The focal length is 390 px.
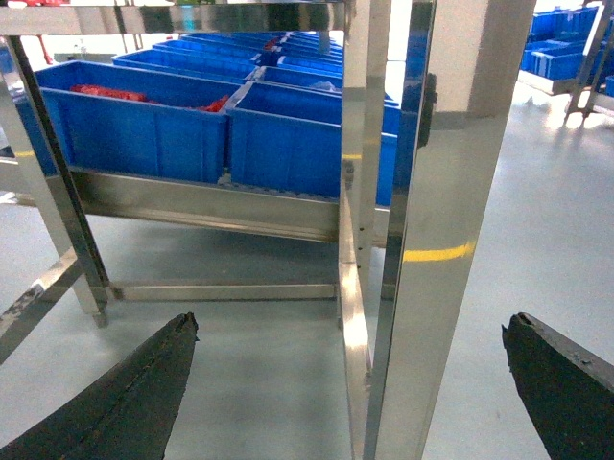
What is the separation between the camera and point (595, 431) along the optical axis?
72mm

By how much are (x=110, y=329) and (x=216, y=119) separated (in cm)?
54.4

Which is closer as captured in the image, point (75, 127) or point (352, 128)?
point (352, 128)

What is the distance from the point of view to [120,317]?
3.024 ft

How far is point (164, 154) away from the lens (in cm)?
85.2

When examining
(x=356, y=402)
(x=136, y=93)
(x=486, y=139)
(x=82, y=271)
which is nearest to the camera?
(x=486, y=139)

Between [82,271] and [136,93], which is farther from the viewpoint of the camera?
[136,93]

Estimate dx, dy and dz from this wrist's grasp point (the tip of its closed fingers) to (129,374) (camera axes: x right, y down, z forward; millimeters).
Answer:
(-45, 4, -27)

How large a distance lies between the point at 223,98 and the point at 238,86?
56 millimetres

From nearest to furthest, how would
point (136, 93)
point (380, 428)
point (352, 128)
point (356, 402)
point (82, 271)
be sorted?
point (380, 428) < point (356, 402) < point (352, 128) < point (82, 271) < point (136, 93)

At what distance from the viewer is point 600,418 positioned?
7.1cm

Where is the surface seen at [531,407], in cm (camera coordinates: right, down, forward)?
(5.1, 4.0, 8.9)

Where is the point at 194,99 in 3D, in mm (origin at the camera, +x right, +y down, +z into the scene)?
(-345, -397, 1097)

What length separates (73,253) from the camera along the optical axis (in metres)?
0.788

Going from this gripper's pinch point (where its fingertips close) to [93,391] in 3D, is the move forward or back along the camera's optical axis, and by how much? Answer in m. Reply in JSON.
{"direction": "back", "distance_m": 0.030}

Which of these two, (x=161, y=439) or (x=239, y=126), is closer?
(x=161, y=439)

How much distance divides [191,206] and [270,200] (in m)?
0.178

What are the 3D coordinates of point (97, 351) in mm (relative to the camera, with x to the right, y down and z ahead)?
(-476, 251, 834)

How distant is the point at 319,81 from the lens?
4.780ft

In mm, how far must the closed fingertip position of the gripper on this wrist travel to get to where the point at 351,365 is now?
524

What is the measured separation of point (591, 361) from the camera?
78 mm

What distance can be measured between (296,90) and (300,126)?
33.5cm

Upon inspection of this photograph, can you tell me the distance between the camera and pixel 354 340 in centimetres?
63.0

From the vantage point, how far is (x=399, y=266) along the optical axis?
0.664 ft

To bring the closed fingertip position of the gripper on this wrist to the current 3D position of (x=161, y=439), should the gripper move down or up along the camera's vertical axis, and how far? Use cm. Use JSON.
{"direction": "down", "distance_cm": 2.1}

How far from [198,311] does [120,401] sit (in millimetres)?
927

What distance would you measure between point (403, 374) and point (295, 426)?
525 mm
